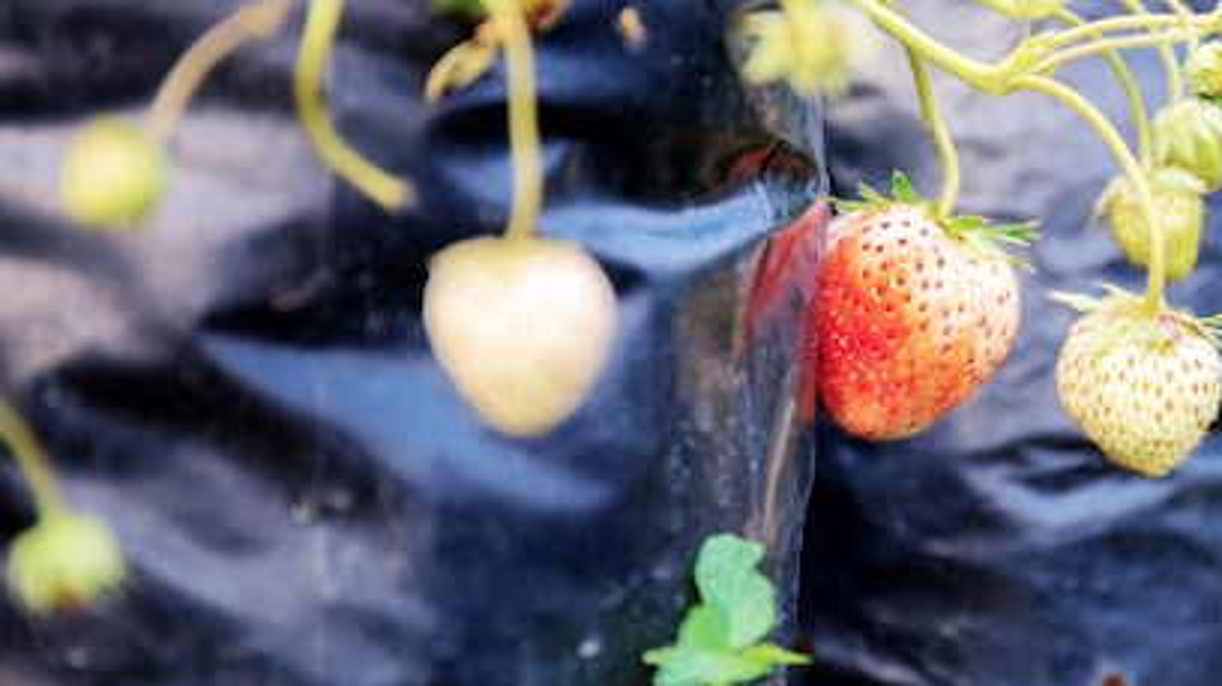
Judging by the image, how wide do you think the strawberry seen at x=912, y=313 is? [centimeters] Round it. I'd say 3 cm.
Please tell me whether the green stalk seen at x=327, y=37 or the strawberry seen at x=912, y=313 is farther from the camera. the strawberry
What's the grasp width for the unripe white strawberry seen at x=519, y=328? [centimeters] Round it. The unripe white strawberry seen at x=519, y=328: about 3 cm.
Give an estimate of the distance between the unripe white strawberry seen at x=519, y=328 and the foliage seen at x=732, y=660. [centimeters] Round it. The distance is about 8 cm.
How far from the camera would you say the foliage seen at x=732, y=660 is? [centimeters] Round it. It's about 43 cm away.
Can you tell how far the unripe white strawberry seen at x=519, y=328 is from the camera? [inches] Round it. Close to 15 in.
